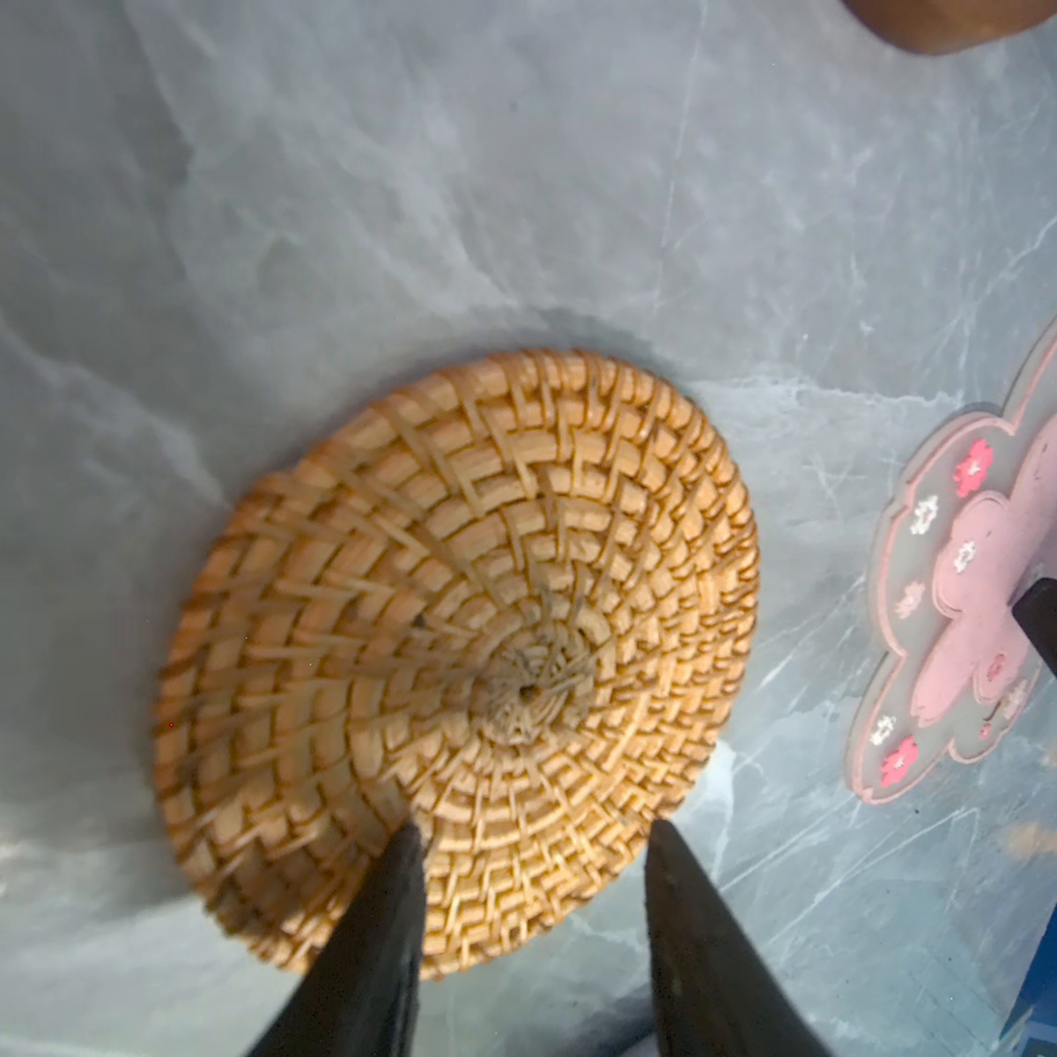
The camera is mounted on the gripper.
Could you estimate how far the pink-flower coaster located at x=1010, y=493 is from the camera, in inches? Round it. 7 in.
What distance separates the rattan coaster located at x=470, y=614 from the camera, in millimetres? 90 mm.
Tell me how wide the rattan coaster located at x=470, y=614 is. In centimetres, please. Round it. 10 cm.
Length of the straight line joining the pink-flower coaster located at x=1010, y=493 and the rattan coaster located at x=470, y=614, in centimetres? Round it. 18 cm.
